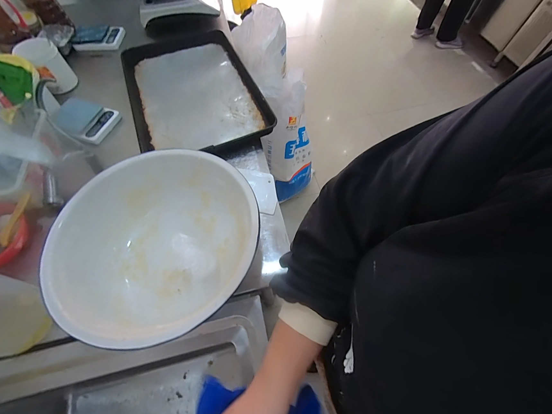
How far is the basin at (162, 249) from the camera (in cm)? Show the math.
Edges: (42, 249), (256, 249)
Real span ≈ 46.4 cm
Apparent span = 256 − 42 = 214 px
Focal length ≈ 250 px
Depth = focal length × real span / apparent span = 250 × 46.4 / 214 = 54.2 cm
